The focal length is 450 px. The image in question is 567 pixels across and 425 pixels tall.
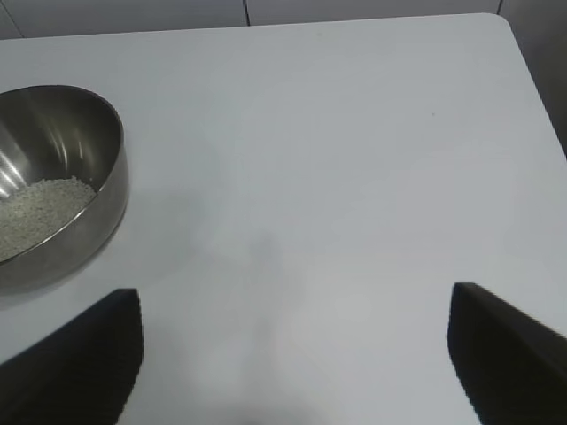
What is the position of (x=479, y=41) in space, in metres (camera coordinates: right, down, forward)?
(0.246, -0.206, 0.584)

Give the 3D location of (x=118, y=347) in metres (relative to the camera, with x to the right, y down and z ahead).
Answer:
(-0.039, 0.034, 0.106)

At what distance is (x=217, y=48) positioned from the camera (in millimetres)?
611

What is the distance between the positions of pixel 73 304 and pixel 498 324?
35.8 centimetres

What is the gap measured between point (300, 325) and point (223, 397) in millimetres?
76

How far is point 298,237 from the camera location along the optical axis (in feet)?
1.33

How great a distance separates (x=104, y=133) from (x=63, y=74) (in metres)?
0.22

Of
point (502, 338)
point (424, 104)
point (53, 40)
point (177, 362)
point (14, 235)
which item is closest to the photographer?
point (502, 338)

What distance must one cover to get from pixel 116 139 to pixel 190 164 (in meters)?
0.08

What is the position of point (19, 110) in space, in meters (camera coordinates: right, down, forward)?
(-0.255, -0.089, 0.439)

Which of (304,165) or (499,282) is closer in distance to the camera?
(499,282)

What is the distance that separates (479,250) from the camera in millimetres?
386

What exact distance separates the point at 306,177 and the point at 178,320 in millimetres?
183

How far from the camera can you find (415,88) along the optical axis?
1.737ft

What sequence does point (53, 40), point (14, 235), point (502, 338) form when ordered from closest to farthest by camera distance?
point (502, 338)
point (14, 235)
point (53, 40)

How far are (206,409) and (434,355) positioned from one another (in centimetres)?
16.5

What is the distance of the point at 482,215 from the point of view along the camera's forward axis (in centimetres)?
40.9

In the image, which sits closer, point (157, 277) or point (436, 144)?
point (157, 277)

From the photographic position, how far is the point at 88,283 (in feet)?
1.26

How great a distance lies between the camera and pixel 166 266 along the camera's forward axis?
1.286ft

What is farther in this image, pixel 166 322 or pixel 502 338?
pixel 166 322

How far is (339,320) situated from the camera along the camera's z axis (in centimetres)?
35.2

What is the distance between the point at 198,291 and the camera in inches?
14.74
